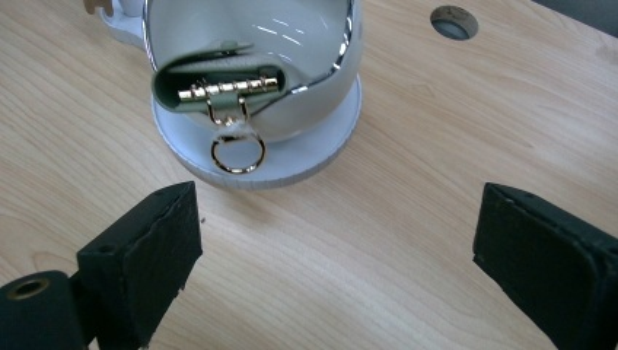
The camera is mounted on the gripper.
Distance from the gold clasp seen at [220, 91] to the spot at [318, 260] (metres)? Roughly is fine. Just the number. 0.13
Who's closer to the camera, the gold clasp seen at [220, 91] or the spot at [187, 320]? gold clasp seen at [220, 91]
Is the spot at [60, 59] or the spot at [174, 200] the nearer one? spot at [174, 200]
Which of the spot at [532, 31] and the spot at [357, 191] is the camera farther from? spot at [532, 31]
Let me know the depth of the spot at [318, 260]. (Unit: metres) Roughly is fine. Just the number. 0.22
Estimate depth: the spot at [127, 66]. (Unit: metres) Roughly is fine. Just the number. 0.28
